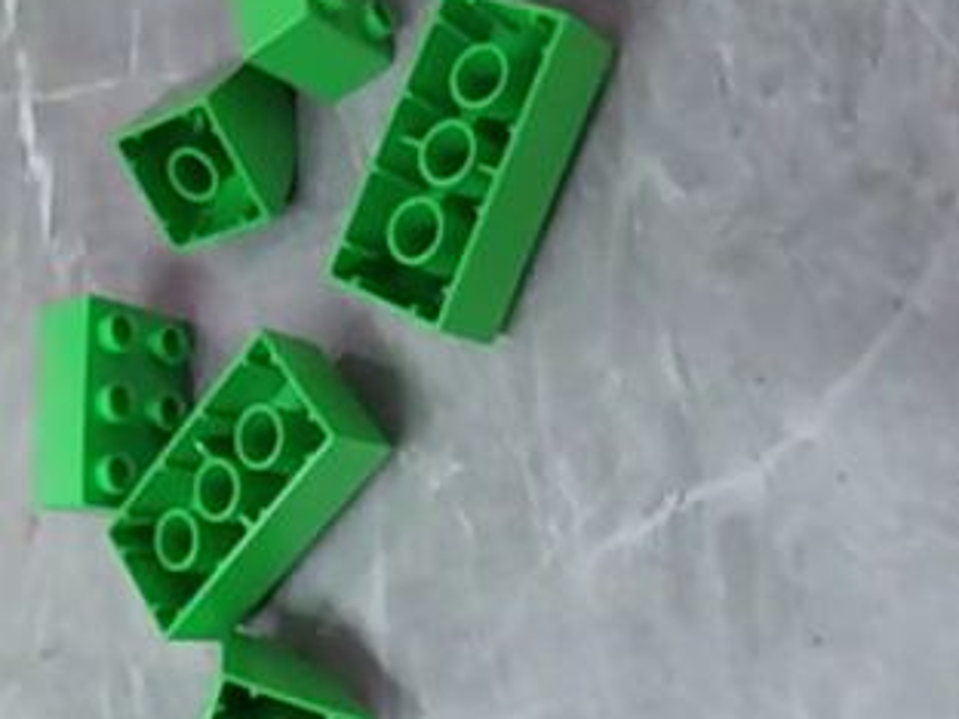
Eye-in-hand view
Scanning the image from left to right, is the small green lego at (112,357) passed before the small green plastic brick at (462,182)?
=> yes
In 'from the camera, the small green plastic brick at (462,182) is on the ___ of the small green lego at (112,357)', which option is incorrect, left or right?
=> left
